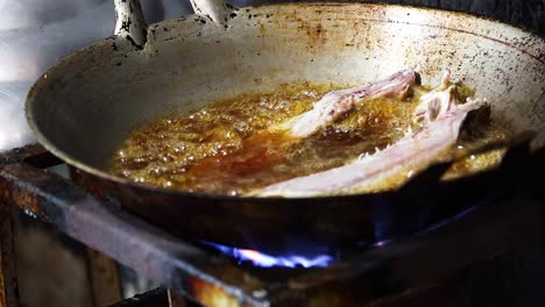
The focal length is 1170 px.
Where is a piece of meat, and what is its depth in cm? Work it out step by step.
Position in the image: (297, 130)
Edge pixels: (202, 177), (413, 72)
Size in pixels = sqrt((413 - 202)^2 + (177 - 72)^2) = 236 px
Actual size: about 19.0 cm
Distance from the camera = focal length * actual size / size in pixels = 1170 * 19.0 / 236 = 94.2 cm
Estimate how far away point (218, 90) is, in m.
1.05
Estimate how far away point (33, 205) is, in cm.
87.2
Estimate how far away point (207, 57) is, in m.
1.06
